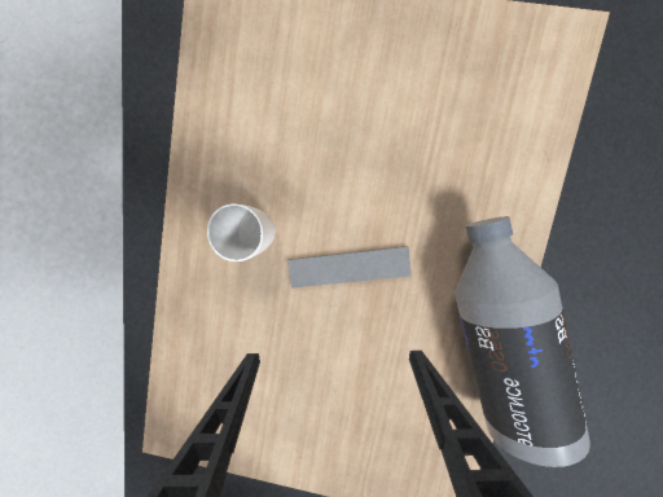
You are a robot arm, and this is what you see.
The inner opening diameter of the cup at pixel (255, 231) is 4.2 cm.
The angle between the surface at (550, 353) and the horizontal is 11 degrees.
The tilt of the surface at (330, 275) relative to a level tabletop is 0 degrees.
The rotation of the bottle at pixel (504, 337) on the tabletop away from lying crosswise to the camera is 75 degrees.
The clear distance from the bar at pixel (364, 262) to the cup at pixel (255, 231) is 2.2 cm.
